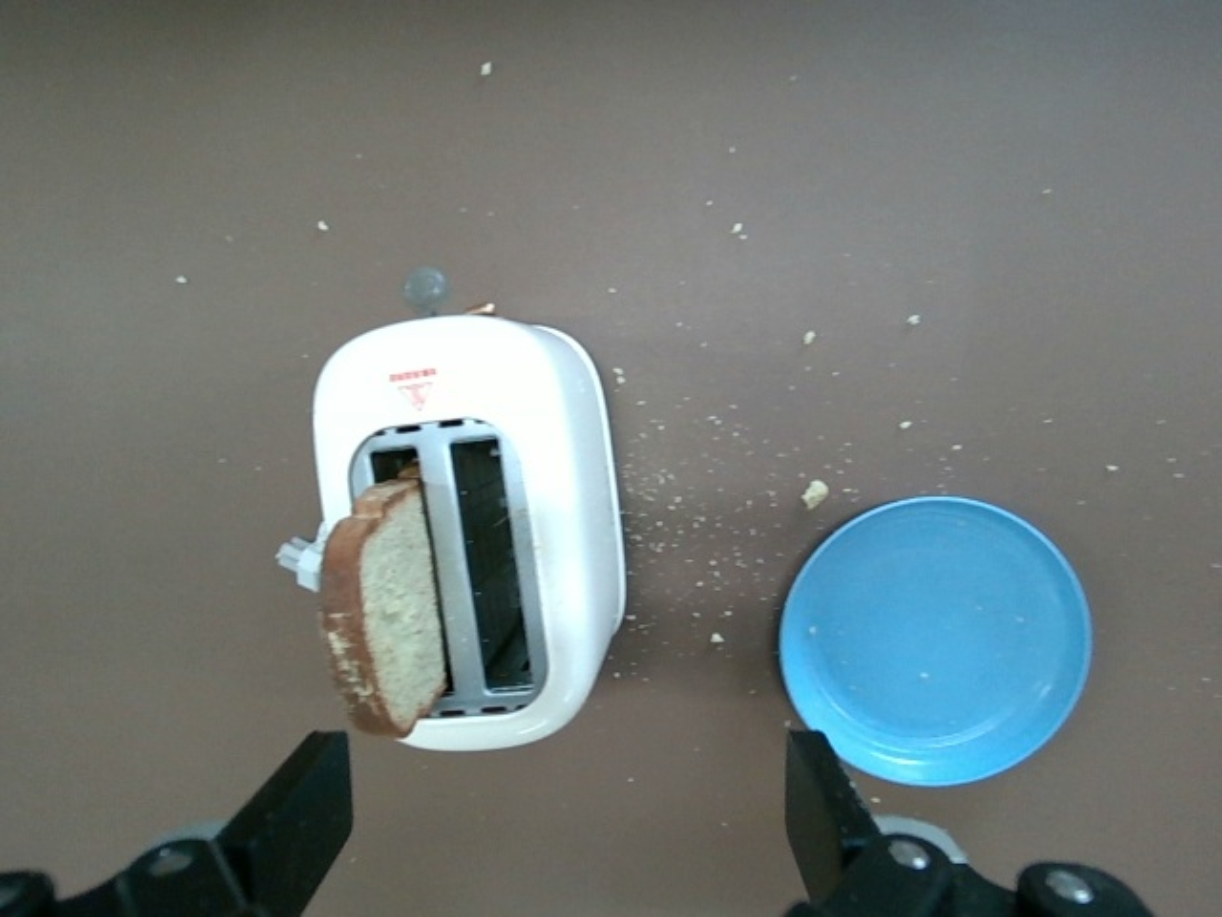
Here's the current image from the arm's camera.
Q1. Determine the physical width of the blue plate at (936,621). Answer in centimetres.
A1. ~19.7cm

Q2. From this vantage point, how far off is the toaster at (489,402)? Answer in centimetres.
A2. ~35.4cm

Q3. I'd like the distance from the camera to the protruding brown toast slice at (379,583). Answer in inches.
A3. ~12.4in

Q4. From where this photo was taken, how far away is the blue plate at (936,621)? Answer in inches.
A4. ~19.7in

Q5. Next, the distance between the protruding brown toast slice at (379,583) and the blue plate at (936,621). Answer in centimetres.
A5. ~37.3cm

